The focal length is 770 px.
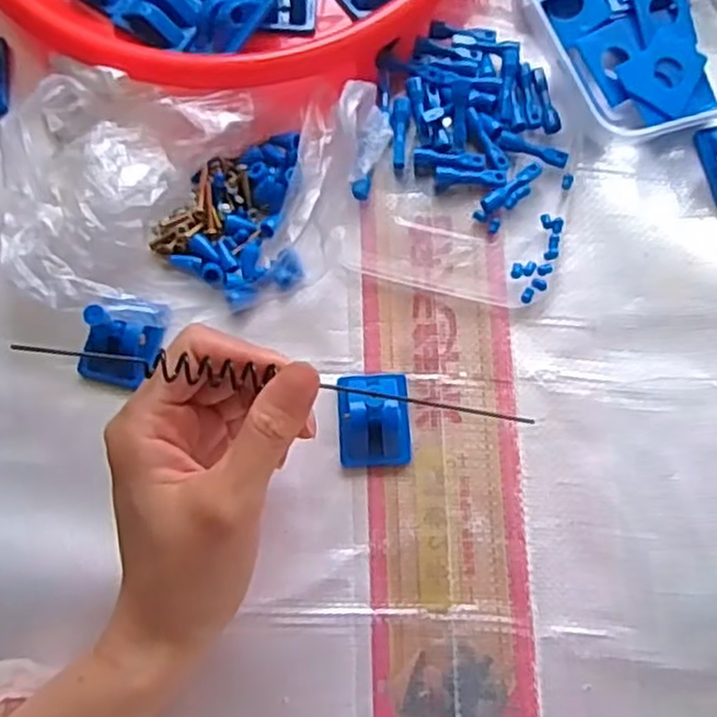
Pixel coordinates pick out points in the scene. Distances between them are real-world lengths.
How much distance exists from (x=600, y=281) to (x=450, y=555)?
158 millimetres

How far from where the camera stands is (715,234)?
40.1 centimetres

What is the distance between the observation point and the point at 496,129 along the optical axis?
40.5 cm

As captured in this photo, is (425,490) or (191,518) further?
(425,490)

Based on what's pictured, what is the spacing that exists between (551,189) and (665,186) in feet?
0.208

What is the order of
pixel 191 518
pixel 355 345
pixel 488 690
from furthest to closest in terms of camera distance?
pixel 355 345, pixel 488 690, pixel 191 518

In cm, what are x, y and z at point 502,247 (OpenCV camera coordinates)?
(7.6, -5.7, 39.8)

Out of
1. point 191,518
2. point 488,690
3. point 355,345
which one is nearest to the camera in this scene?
point 191,518

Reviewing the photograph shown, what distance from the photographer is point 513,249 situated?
1.313 feet

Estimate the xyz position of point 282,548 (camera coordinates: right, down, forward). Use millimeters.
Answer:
(-34, 90, 358)

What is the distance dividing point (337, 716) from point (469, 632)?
7.0 cm

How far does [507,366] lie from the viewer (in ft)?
1.249

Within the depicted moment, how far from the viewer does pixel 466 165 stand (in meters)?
0.402

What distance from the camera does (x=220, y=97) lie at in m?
0.394

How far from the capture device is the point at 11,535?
0.362 metres

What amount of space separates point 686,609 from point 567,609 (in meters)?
0.057

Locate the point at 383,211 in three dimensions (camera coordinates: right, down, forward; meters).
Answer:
(0.015, -0.076, 0.406)

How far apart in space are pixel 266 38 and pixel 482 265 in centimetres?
17.7

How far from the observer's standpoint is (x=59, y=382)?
37.7 cm

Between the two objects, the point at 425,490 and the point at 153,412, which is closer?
the point at 153,412

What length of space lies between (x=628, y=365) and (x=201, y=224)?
0.744 ft

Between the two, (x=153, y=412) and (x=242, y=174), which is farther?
(x=242, y=174)

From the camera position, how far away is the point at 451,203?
40.9cm
